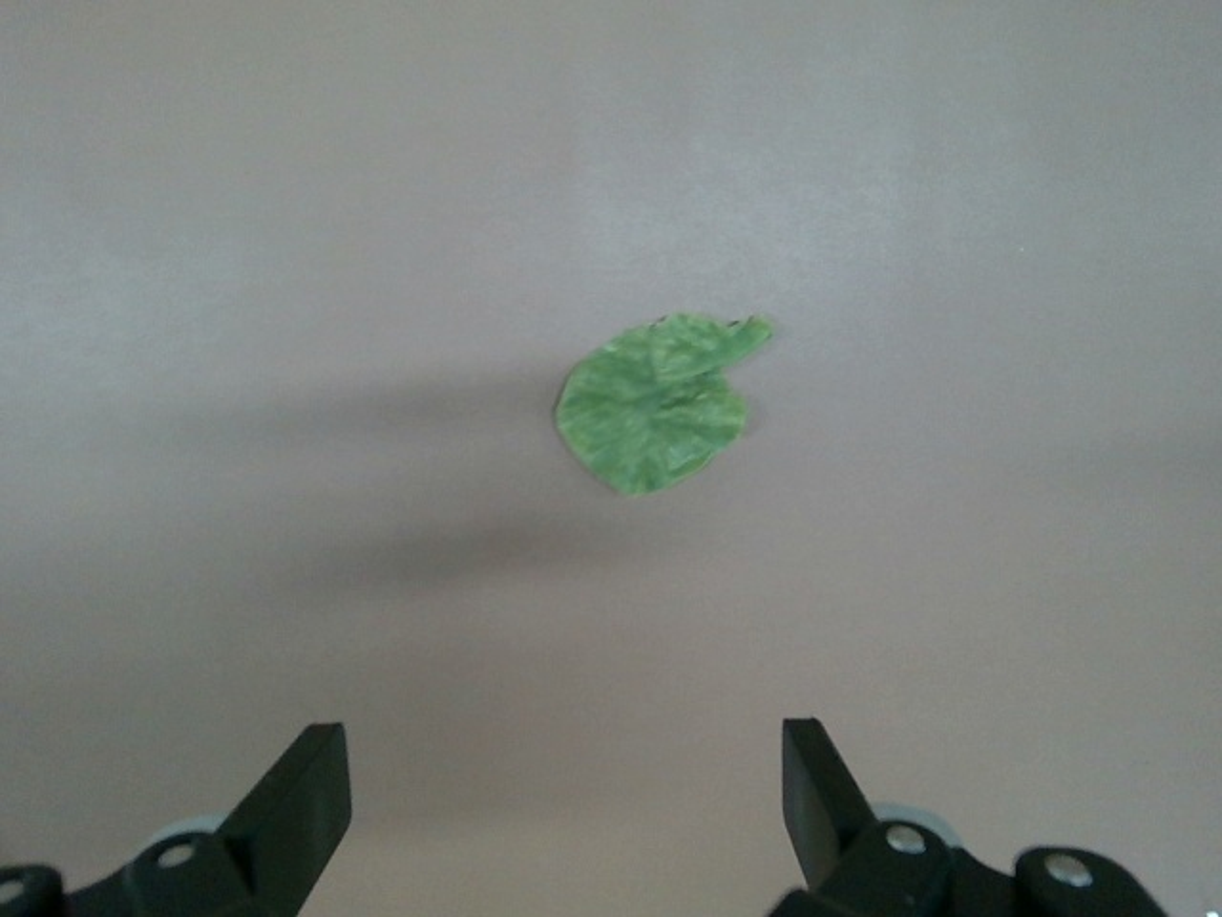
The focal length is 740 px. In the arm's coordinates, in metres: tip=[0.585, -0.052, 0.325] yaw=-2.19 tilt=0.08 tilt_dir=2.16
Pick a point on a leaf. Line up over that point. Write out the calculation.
Leaf: at (646, 409)
Where the gripper would land: (608, 459)
Offset right in the picture ≈ 0.025 m
Offset up in the picture ≈ 0.032 m
Picture right, in the arm's axes = (cos(yaw), sin(yaw)) = (cos(-2.19), sin(-2.19)) = (-0.580, -0.814)
Picture up, in the arm's axes = (-sin(yaw), cos(yaw)) = (0.814, -0.580)
Move = offset right × picture right + offset up × picture up = 0.025 × (-0.580, -0.814) + 0.032 × (0.814, -0.580) = (0.012, -0.039) m
New position = tip + move = (0.585, -0.052) + (0.012, -0.039) = (0.597, -0.091) m
Length of the move = √(0.012² + (-0.039)²) = 0.041 m
Lined up before the move (within 0.02 m)? 0.041 ≥ 0.02, so no
